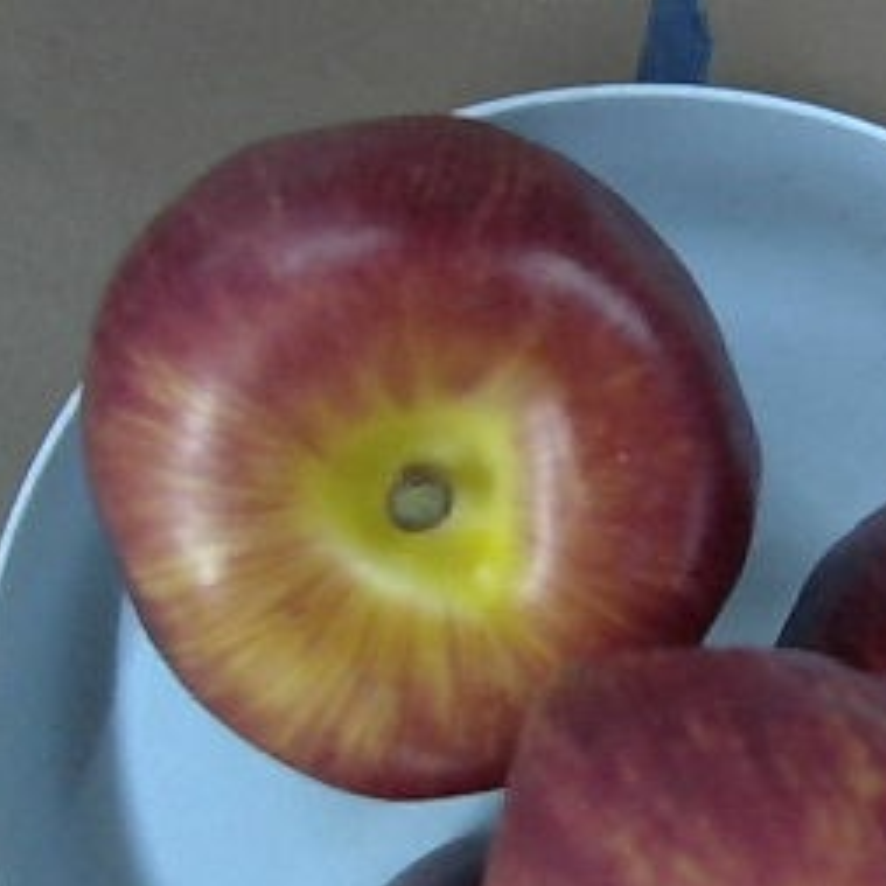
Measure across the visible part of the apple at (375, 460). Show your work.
Physical size ≈ 6.9 cm
Endpoints: (147, 629), (668, 245)
Size in the image = √((668 − 147)² + (629 − 245)²) = 647 px
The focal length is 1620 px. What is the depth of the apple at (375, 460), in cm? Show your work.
Depth = focal length × physical size ÷ size in the image = 1620 × 6.9 ÷ 647 = 17.3 cm
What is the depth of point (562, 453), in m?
0.17
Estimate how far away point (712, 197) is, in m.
0.22
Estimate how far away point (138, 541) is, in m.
0.17
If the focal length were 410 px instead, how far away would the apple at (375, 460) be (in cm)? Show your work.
Depth = focal length × physical size ÷ size in the image = 410 × 6.9 ÷ 647 = 4.4 cm
